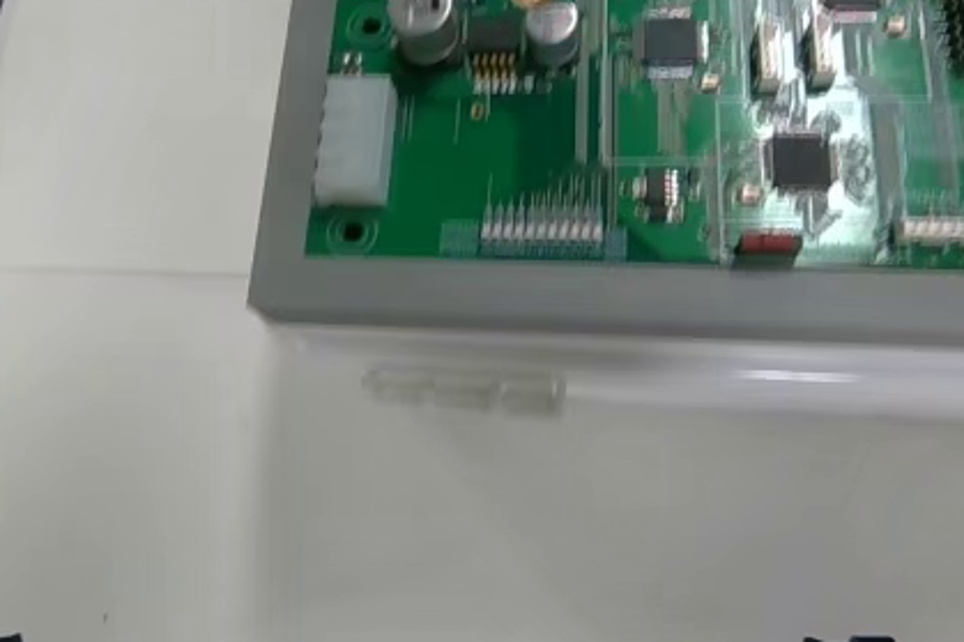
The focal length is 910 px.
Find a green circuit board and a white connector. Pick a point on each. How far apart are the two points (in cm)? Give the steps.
Green circuit board: pixel (606, 155), depth ≈ 16.7 cm
White connector: pixel (360, 123), depth ≈ 16.9 cm
Difference in the image plane ≈ 4.6 cm
Depth difference = 16.9 - 16.7 = 0.2 cm
Straight-line distance = √(difference in the image plane² + depth difference²) = √(4.6² + 0.2²) = 4.6 cm
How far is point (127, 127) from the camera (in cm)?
37.6
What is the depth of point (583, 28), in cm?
17.5
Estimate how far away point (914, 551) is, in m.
0.28
